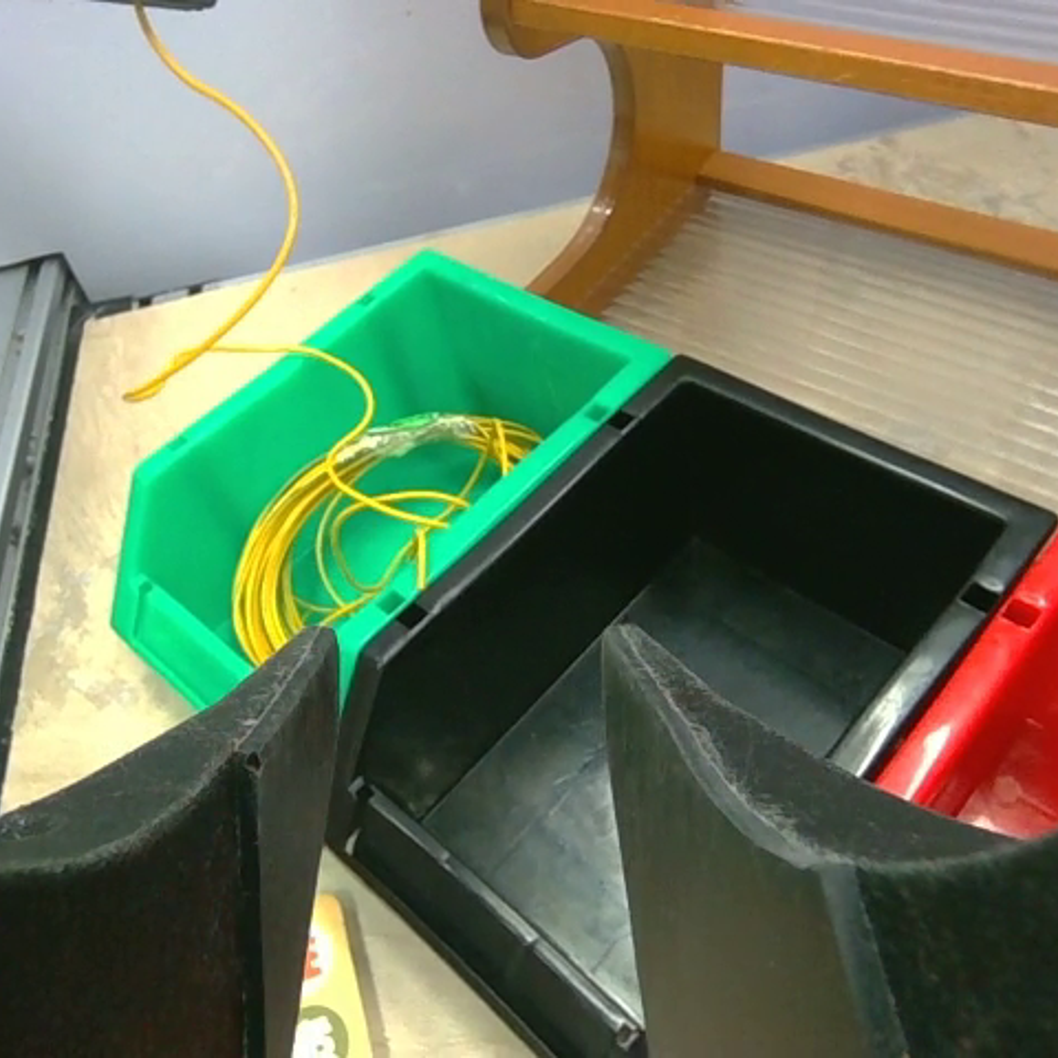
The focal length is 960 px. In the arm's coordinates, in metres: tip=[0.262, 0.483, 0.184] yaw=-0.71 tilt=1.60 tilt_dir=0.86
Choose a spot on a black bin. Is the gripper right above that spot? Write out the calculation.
Black bin: at (761, 552)
Spot straight below the gripper: (566, 959)
Gap right in the image ≈ 0.076 m
Gap up in the image ≈ 0.123 m
Image right, in the arm's axes = (cos(yaw), sin(yaw)) = (cos(-0.71), sin(-0.71)) = (0.758, -0.652)
Image up, in the arm's axes = (-sin(yaw), cos(yaw)) = (0.652, 0.758)
Move = gap right * image right + gap up * image up = 0.076 * (0.758, -0.652) + 0.123 * (0.652, 0.758) = (0.138, 0.044) m
Goal = tip + move = (0.262, 0.483) + (0.138, 0.044) = (0.400, 0.527) m
Distance to move = sqrt(0.138^2 + 0.044^2) = 0.145 m
Lined up (within 0.02 m)? 0.145 >= 0.02, so no
